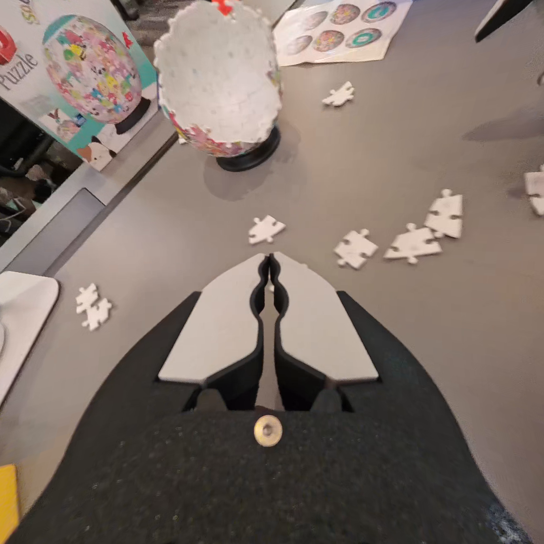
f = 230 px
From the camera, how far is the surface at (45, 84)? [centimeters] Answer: Approximately 30.3 centimeters.
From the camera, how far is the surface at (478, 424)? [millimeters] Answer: Looks like 139 millimeters.
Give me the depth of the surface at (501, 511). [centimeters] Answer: Roughly 4.2 centimeters from the viewpoint.
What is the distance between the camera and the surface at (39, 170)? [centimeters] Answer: 160.7 centimeters from the camera.
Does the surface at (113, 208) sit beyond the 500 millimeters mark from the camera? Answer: no
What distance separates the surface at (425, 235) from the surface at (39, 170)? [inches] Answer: ~93.2 inches
